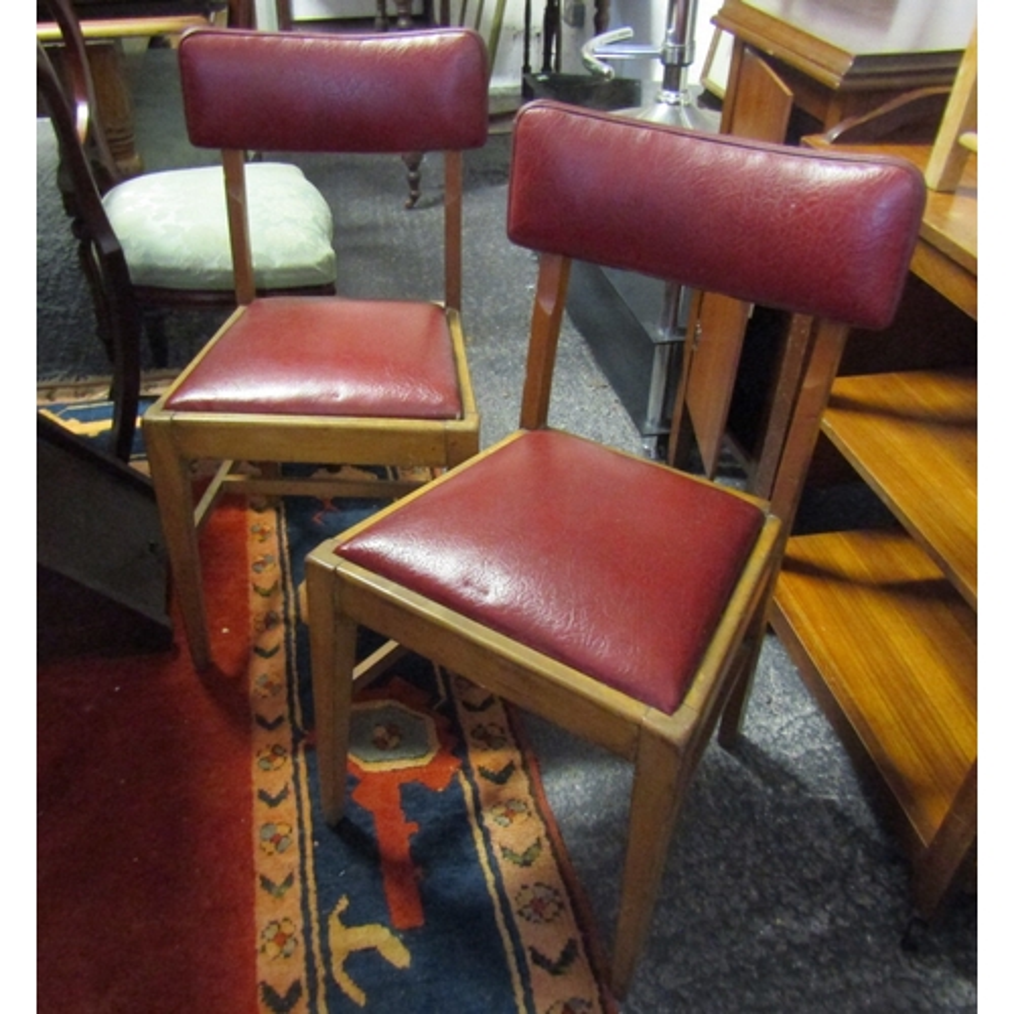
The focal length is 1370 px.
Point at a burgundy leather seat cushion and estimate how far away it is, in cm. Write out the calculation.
Pixel: (576, 556)
Endpoints: (349, 540), (731, 589)
Span in pixels = √((731 - 349)² + (589 - 540)²) = 385 px
Physical span ≈ 36.4 cm
Depth = focal length × physical span / span in pixels = 1370 × 36.4 / 385 = 129.5 cm
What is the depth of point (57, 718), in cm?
161.0
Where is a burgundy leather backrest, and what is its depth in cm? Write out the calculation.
Pixel: (718, 211)
Endpoints: (512, 167), (909, 252)
Span in pixels = √((909 - 512)² + (252 - 167)²) = 406 px
Physical span ≈ 38.6 cm
Depth = focal length × physical span / span in pixels = 1370 × 38.6 / 406 = 130.3 cm
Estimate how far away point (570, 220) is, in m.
1.372
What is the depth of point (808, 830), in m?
1.524
